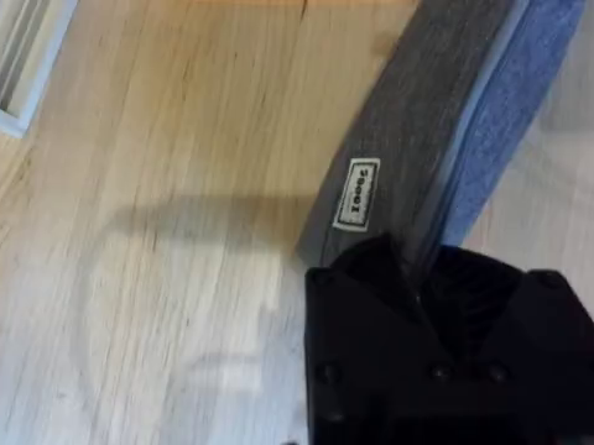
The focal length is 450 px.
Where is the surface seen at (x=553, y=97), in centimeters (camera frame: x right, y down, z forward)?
(15.9, -7.7, 27.9)

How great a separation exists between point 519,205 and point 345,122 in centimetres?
11.6

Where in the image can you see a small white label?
(360, 195)

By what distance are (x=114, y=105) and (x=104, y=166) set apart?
3.7 cm

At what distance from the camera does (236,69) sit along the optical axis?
0.27 meters

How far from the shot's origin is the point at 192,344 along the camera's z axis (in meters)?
0.26

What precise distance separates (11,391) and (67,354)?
0.04 m

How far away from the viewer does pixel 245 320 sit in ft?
0.86

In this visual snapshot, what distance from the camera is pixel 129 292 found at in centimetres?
26.2

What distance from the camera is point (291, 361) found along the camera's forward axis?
26.2 cm

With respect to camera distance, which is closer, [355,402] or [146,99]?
[355,402]

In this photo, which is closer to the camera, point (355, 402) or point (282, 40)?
point (355, 402)

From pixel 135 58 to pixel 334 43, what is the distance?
121 millimetres

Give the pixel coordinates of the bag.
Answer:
(447,124)

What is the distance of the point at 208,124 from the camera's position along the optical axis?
27.1cm

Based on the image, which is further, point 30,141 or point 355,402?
point 30,141

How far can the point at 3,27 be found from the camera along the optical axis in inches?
9.84

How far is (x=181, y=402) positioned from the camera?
0.26 metres

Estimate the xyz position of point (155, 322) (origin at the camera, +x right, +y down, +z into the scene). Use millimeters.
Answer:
(-82, 58, 262)
